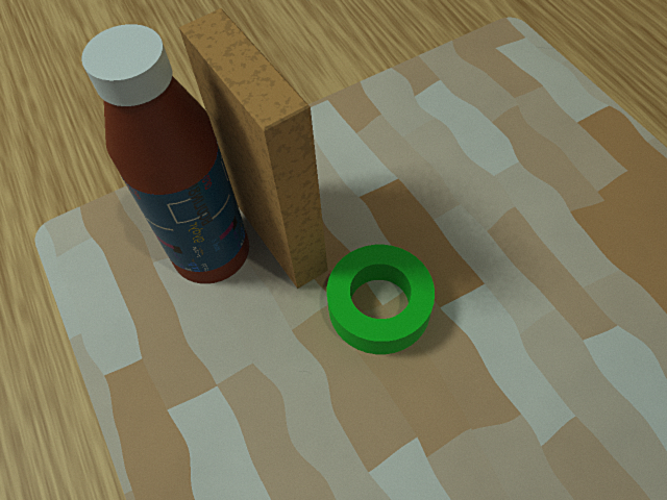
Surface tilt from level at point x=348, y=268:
0 deg
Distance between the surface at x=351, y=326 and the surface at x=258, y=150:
0.106m
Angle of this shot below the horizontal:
60 deg
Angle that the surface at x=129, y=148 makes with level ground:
71 deg
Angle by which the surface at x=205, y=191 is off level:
90 deg
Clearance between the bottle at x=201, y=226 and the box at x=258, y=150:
0.005m
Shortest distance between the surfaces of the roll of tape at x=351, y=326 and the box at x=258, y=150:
0.008m
